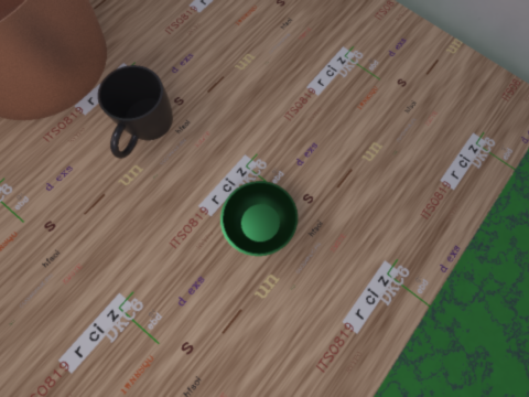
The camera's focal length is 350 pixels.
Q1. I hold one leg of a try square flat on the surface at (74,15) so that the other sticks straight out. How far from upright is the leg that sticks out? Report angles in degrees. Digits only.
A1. 87

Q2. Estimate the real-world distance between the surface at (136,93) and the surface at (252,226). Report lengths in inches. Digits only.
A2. 10.4

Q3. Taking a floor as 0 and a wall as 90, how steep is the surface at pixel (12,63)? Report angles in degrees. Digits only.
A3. 88

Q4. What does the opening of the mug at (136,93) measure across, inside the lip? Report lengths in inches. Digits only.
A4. 3.1

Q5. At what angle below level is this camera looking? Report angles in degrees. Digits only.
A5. 73

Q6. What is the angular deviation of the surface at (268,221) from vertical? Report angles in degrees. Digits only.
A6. 90

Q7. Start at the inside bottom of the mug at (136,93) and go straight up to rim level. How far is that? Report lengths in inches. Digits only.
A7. 2.6

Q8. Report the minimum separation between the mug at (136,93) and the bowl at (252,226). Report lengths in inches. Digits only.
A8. 5.6

